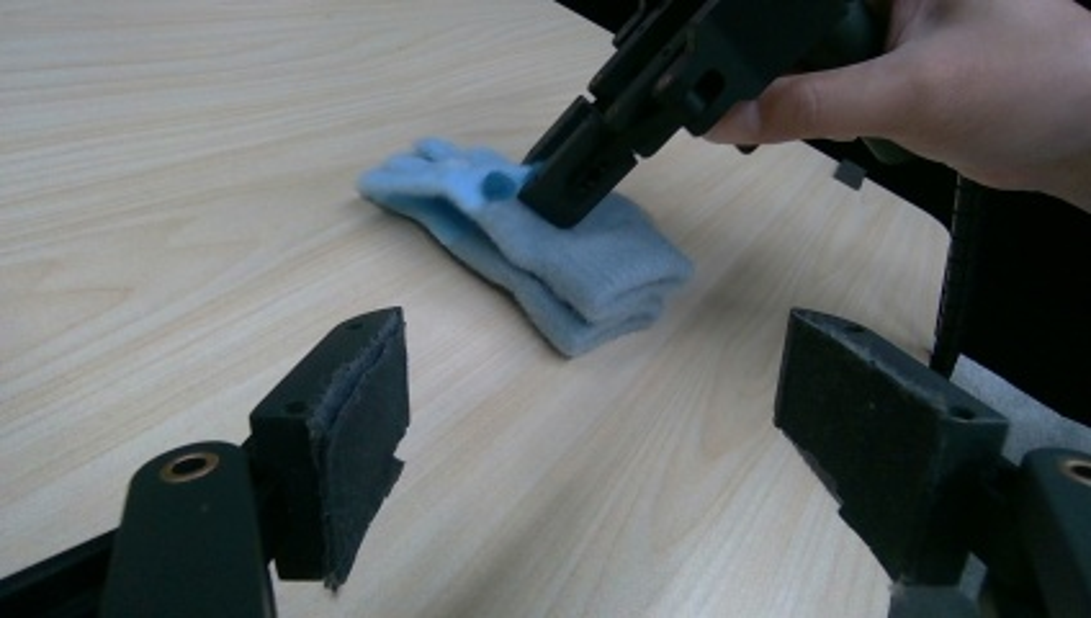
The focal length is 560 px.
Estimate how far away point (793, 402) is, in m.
0.096
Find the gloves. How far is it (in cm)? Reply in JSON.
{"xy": [580, 266], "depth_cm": 19.5}
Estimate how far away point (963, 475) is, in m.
0.068
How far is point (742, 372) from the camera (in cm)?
22.9
